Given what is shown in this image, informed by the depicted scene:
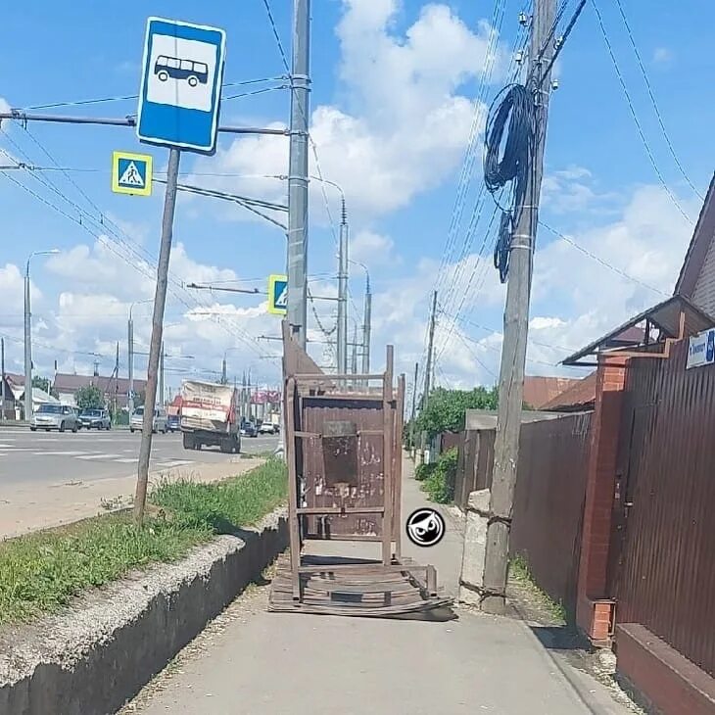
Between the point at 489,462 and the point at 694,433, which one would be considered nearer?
the point at 694,433

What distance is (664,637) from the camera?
6.75 meters

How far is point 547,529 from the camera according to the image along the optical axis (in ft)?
40.6

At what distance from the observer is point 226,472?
2312 cm

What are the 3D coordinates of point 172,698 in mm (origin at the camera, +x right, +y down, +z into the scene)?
(-1105, 2043, 6125)

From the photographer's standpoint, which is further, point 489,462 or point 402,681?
point 489,462

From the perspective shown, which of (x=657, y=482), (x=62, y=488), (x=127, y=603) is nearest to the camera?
(x=127, y=603)

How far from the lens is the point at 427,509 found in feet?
39.4

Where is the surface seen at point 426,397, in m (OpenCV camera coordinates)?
(3.36, 1.93, 49.72)

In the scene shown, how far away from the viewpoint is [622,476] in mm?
8758

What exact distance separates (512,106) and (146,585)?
661cm

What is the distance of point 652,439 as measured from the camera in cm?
784

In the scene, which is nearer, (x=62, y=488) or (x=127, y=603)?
(x=127, y=603)

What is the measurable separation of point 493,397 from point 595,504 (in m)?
27.5

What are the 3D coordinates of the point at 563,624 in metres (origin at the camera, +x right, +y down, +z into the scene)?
(2.02, 2.62, 10.04)

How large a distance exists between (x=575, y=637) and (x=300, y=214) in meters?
11.5

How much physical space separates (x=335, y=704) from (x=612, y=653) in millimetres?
2996

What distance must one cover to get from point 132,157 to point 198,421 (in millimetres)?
30554

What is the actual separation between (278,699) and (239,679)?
534 millimetres

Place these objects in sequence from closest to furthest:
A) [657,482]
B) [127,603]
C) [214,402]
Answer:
[127,603], [657,482], [214,402]

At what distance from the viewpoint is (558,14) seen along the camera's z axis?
1059 centimetres

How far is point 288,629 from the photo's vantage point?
28.4 ft

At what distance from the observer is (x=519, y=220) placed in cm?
1077
